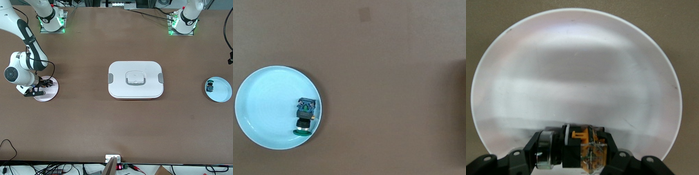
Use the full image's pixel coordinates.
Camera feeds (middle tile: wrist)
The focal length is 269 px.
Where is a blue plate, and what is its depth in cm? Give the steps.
Location: (266, 107)
Edges: (234, 108), (321, 108)
Size in pixels = 321 - 234 = 87 px
True size ≈ 18.6 cm
Distance = focal length × true size / size in pixels = 269 × 18.6 / 87 = 57.5 cm
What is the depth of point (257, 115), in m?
0.590
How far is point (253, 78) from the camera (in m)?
0.575
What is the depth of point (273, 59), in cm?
58.3
